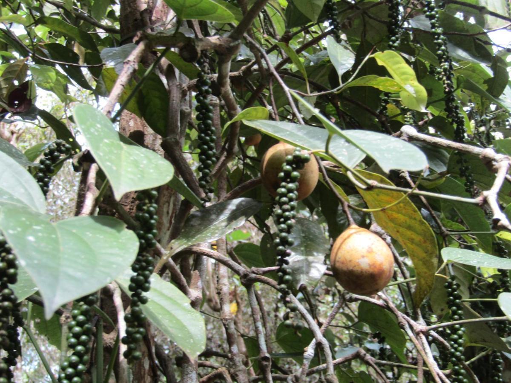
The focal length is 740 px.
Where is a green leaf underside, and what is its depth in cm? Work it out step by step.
Location: (375, 144)
Edges: (291, 92), (424, 167)
Apparent size = sqrt((424 - 291)^2 + (167 - 92)^2) = 153 px
Physical size ≈ 10.2 cm
Depth = focal length * physical size / apparent size = 740 * 10.2 / 153 = 49.3 cm
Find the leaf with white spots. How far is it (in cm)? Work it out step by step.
Location: (121, 155)
Edges: (73, 112), (156, 186)
Apparent size = sqrt((156 - 73)^2 + (186 - 112)^2) = 111 px
Physical size ≈ 7.0 cm
Depth = focal length * physical size / apparent size = 740 * 7.0 / 111 = 46.7 cm
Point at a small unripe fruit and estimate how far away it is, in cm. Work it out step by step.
Location: (361, 261)
Edges: (344, 230), (378, 291)
Apparent size = sqrt((378 - 344)^2 + (291 - 230)^2) = 70 px
Physical size ≈ 5.7 cm
Depth = focal length * physical size / apparent size = 740 * 5.7 / 70 = 60.3 cm
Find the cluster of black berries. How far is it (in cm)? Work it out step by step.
Location: (287, 227)
Edges: (285, 326), (296, 148)
Apparent size = sqrt((296 - 285)^2 + (326 - 148)^2) = 178 px
Physical size ≈ 13.3 cm
Depth = focal length * physical size / apparent size = 740 * 13.3 / 178 = 55.3 cm
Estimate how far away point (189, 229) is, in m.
0.68
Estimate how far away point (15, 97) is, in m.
0.84
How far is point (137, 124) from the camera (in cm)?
79.7
